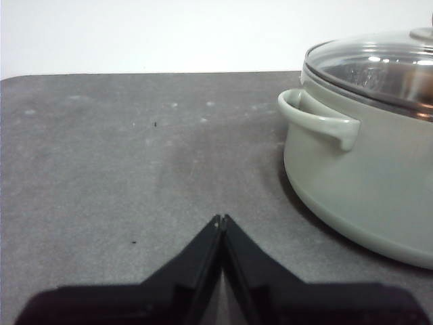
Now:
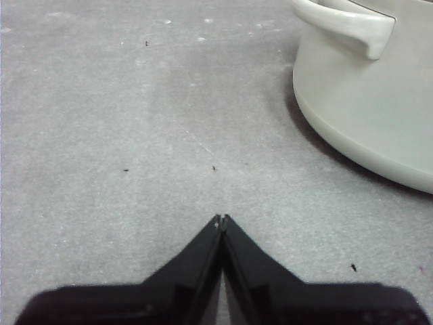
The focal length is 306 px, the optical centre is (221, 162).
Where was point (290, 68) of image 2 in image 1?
[282, 147]
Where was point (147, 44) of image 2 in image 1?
[156, 124]
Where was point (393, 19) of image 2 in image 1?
[359, 122]
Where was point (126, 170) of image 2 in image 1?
[134, 242]
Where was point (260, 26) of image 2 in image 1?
[255, 108]
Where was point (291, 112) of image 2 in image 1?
[284, 186]
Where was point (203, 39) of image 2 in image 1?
[206, 120]
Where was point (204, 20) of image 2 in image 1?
[206, 103]
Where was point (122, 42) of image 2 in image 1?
[133, 123]
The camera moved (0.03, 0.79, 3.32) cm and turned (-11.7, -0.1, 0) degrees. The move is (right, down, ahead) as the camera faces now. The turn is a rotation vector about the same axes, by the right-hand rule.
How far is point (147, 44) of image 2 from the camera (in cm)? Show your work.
Same point in image 1: (156, 124)
Lens distortion: small
Without the rotation = (156, 124) rotated by (11.7, 0.1, 0) degrees = (153, 58)
Shift in y = 58 - 44 = 14 px
Pixels from centre = 58 - 162 = -104 px
Depth = (focal length × move down - pixels from centre × move ahead) / shift = (306 × 0.79 - (-104) × 3.32) / 14 = (241.74 - (-345.28)) / 14 = 587.02 / 14 = 41.9 cm
